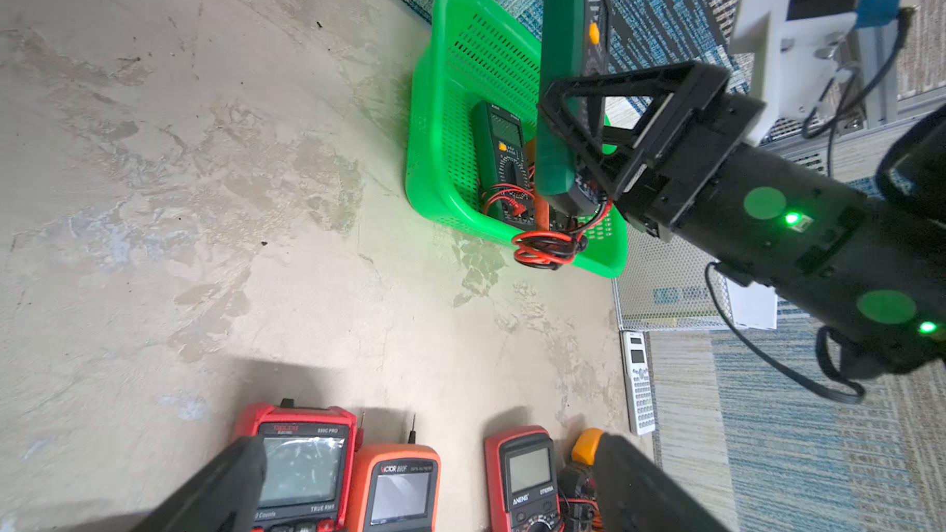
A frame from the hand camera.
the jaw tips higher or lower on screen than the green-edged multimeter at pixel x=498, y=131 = lower
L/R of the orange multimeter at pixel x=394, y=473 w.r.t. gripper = left
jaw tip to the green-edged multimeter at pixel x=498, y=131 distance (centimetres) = 42.4
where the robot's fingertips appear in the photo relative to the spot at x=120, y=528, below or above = above
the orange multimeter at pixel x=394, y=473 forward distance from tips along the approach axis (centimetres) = 11.3
